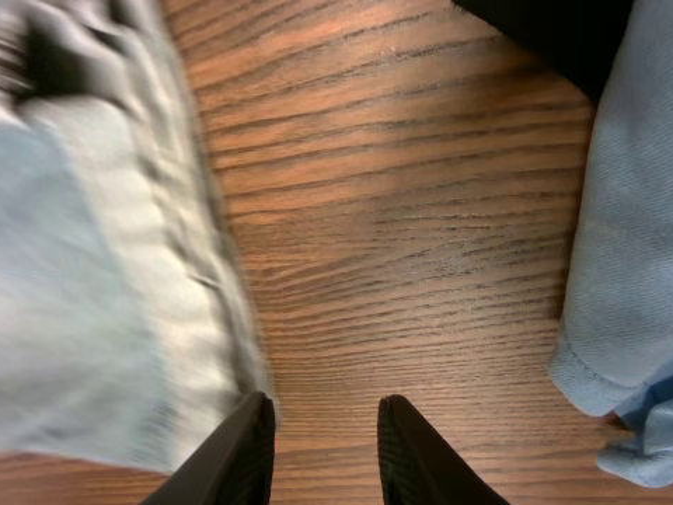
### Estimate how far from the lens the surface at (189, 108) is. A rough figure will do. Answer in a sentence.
The distance from the camera to the surface at (189, 108) is 6 inches.

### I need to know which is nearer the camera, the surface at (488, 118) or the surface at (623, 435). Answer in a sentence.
Of the surface at (488, 118) and the surface at (623, 435), the camera is closer to the surface at (488, 118).

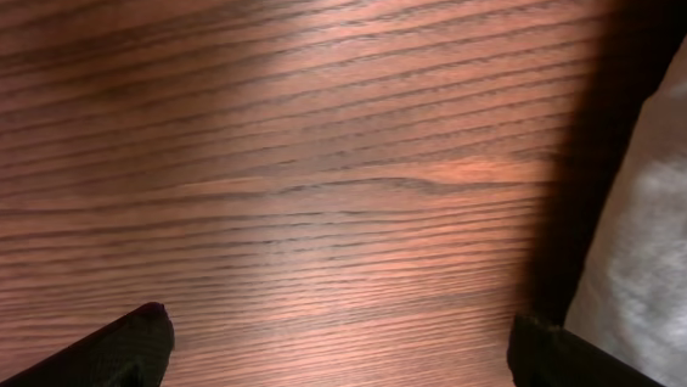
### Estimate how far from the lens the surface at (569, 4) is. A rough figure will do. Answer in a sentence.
The distance from the camera to the surface at (569, 4) is 6 inches.

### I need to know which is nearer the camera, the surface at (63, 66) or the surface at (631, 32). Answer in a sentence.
Of the surface at (63, 66) and the surface at (631, 32), the camera is closer to the surface at (63, 66).

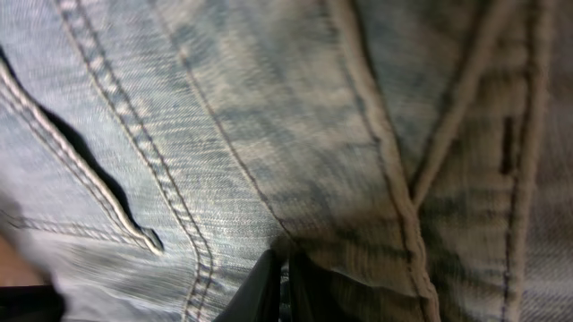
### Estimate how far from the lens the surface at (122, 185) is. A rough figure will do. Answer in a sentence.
The distance from the camera to the surface at (122, 185) is 5 inches.

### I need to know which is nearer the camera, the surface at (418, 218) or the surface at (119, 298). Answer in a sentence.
Of the surface at (418, 218) and the surface at (119, 298), the camera is closer to the surface at (418, 218).

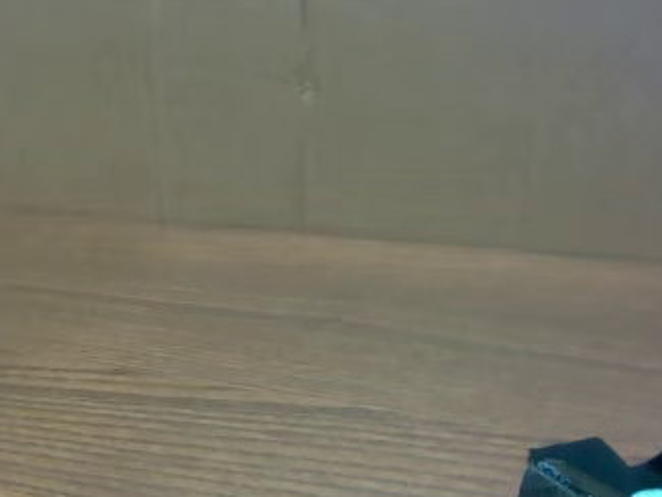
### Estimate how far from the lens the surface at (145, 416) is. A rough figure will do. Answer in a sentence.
The distance from the camera to the surface at (145, 416) is 16 inches.

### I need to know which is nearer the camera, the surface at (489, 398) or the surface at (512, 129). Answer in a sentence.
Of the surface at (489, 398) and the surface at (512, 129), the camera is closer to the surface at (489, 398).

